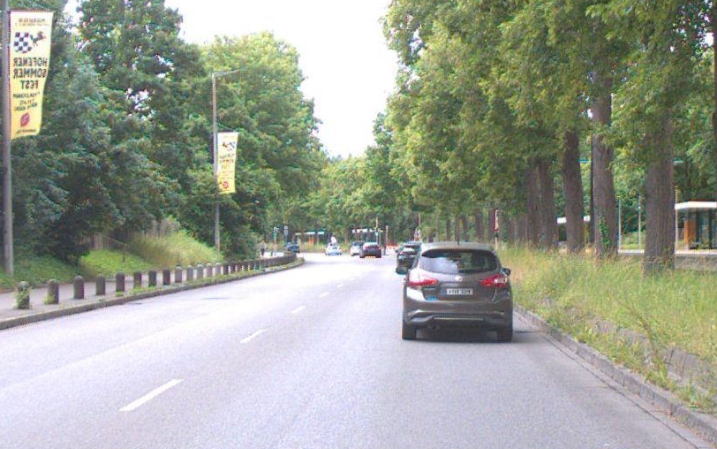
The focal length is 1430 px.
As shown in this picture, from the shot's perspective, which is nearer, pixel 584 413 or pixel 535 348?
pixel 584 413

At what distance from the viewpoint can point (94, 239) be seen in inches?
2418

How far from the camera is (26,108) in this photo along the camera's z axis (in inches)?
1687

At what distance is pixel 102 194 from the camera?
5132 cm

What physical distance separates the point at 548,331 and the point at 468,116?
27014 millimetres

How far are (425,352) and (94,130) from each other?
28.7 metres

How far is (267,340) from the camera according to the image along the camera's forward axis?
21.5 meters

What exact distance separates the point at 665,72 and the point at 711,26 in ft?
10.6

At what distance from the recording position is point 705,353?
1408 centimetres

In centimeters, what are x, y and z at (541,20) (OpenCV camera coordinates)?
(351, -370, 2714)

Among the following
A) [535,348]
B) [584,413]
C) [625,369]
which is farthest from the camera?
[535,348]

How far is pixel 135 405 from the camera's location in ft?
43.5

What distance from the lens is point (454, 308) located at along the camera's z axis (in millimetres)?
21525

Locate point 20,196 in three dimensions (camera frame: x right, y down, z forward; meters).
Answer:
(-10.11, -0.80, 43.59)

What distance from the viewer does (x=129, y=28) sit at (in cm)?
6489

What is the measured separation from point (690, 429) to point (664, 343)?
2766mm

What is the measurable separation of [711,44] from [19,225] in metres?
27.1

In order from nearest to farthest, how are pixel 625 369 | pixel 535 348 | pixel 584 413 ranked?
1. pixel 584 413
2. pixel 625 369
3. pixel 535 348

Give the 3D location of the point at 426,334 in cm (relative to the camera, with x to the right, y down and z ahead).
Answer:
(114, 175, 2384)

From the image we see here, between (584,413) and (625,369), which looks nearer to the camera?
(584,413)

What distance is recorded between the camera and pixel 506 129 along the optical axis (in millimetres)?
44199

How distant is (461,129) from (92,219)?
15842mm
